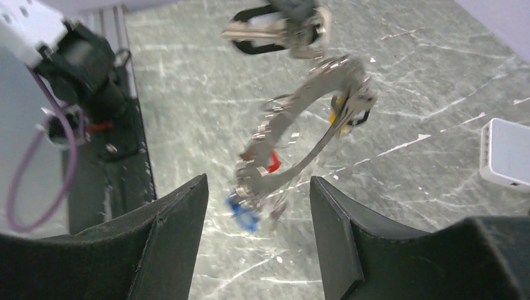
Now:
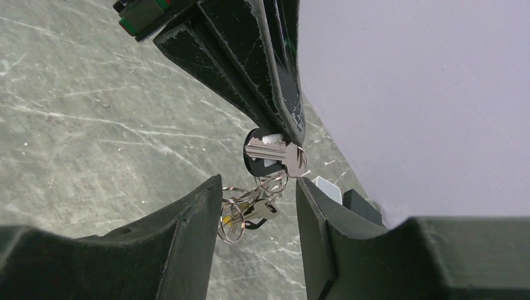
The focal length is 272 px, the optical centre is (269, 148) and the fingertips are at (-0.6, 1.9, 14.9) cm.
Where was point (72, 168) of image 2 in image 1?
[242, 134]
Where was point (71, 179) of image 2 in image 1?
[242, 142]
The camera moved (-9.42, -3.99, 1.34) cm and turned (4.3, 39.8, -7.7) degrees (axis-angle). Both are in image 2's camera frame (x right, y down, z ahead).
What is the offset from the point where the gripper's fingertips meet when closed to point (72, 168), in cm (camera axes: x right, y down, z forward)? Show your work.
Match in image 1: (242, 134)
Lens distortion: small
With the camera's turn undone = (242, 134) rotated by (-4.3, -39.8, 7.7) degrees = (-4, 132)
Disparity in x = -4 - 72 = -76 px
Pixels from centre = -4 - 269 = -273 px
Depth = (focal length * move right - pixels from centre * move ahead) / disparity = (272 * (-9.42) - (-273) * 1.34) / (-76) = (-2562.24 - (-365.82)) / (-76) = -2196.42 / (-76) = 28.9 cm
Right of the camera ~ -21.2 cm
Down from the camera ~ 2.1 cm
Offset = (right, down, depth) - fingertips = (-21.2, 2.1, 28.9) - (-0.6, 1.9, 14.9) = (-20.6, 0.2, 14.0) cm
Between the fingers? no
